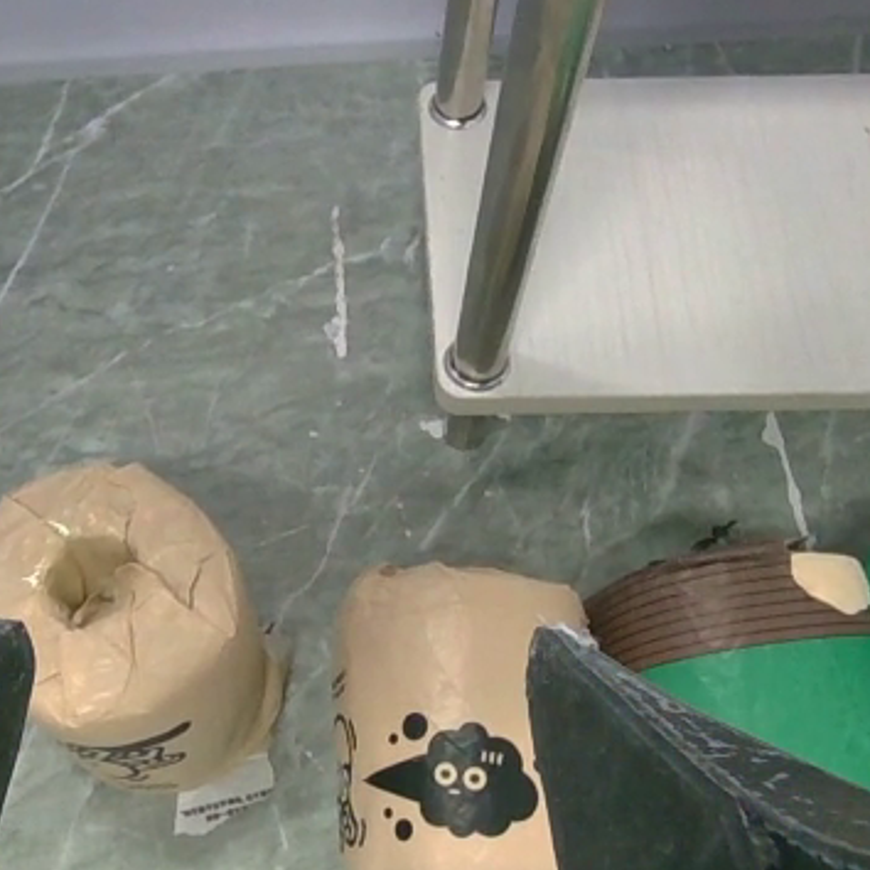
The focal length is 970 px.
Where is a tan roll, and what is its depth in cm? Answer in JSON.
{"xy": [160, 684], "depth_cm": 34.2}
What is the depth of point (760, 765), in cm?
9.3
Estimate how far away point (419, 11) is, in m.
0.62
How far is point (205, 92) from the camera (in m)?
0.61
